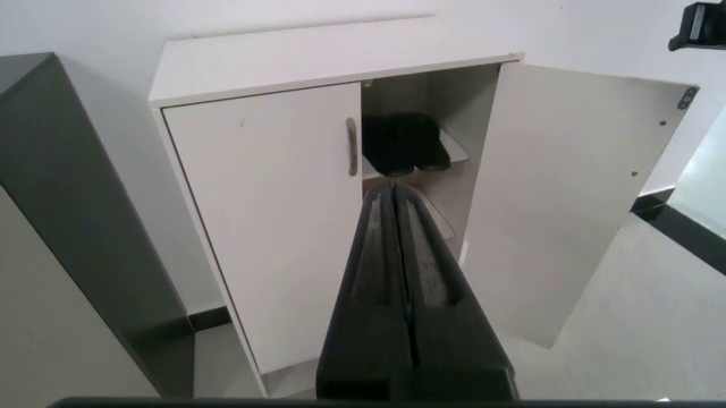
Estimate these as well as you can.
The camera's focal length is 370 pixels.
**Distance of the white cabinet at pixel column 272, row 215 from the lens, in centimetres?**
Roughly 57.1 cm

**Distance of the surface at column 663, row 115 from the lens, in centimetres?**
Roughly 49.2 cm

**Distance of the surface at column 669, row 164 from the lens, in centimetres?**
Roughly 134.7 cm

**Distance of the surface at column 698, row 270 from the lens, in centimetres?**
Roughly 124.2 cm

